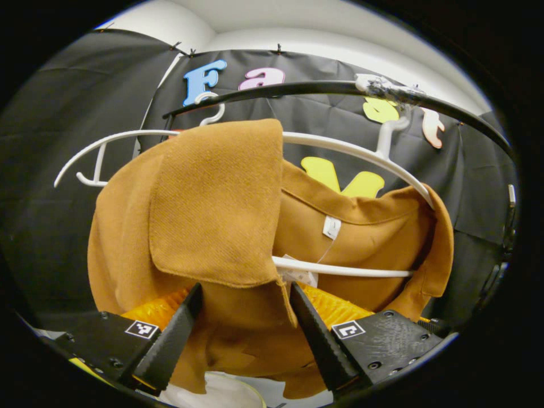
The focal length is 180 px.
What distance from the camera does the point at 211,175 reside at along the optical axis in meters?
0.08

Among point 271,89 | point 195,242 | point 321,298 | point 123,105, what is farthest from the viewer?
point 123,105

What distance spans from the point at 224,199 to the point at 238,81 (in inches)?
33.36

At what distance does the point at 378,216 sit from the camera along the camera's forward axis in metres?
0.12

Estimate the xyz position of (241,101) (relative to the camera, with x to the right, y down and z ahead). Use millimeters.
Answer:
(-114, -487, 646)

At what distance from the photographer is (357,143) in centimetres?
60.2

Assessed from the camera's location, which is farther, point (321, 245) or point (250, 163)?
point (321, 245)

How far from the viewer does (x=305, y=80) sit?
0.61 metres

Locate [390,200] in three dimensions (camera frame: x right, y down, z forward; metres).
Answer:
(0.094, -0.004, 0.121)

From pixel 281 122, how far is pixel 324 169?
263 mm

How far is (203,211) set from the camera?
7.6 centimetres

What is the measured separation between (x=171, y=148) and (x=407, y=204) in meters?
0.17

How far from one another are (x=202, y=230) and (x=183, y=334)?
74 mm

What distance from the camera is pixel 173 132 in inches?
7.70

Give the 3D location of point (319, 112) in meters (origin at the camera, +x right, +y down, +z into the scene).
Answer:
(0.193, -0.404, 0.616)

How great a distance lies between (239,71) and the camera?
0.63 metres

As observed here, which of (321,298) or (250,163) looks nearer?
(250,163)

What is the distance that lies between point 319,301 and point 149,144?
914mm

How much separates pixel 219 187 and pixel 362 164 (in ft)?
2.14

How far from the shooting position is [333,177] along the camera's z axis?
0.62 m

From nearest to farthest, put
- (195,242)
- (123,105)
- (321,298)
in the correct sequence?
(195,242)
(321,298)
(123,105)

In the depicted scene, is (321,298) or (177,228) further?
(321,298)

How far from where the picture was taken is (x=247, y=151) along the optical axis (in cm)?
8.2
